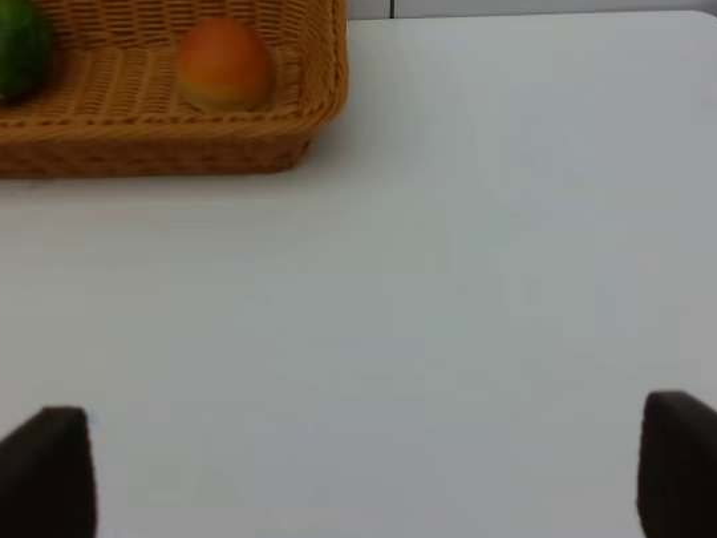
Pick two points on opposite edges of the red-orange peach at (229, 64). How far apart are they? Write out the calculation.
Actual span ≈ 6.6 cm
Edge pixels: (177, 64), (272, 64)
Span in the image = 272 − 177 = 95 px
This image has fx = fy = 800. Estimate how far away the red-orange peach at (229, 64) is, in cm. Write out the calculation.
Depth = focal length × actual span / span in the image = 800 × 6.6 / 95 = 55.6 cm
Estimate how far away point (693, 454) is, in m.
0.110
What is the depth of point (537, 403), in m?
0.414
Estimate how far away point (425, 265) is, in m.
0.483
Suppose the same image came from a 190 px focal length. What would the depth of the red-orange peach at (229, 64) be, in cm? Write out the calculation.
Depth = focal length × actual span / span in the image = 190 × 6.6 / 95 = 13.2 cm
